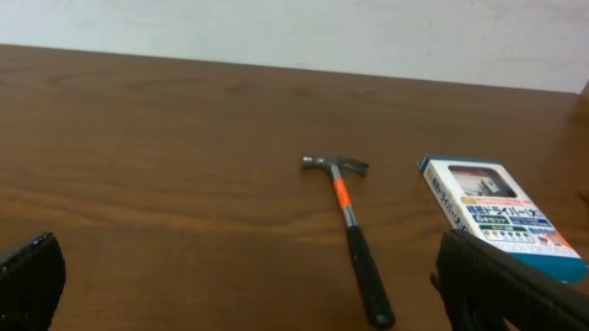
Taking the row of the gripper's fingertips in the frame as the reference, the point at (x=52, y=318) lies below it.
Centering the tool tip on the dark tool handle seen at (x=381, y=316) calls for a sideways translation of 9 centimetres right.
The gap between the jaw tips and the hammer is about 33 centimetres.
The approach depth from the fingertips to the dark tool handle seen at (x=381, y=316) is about 11 centimetres.
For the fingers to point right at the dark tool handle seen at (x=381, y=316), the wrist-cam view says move down.
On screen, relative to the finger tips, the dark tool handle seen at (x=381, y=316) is lower.
